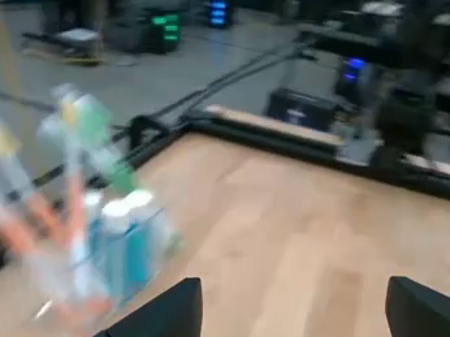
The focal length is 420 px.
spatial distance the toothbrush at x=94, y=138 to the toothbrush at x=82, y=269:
4.5 inches.
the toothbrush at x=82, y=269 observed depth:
13.5 inches.
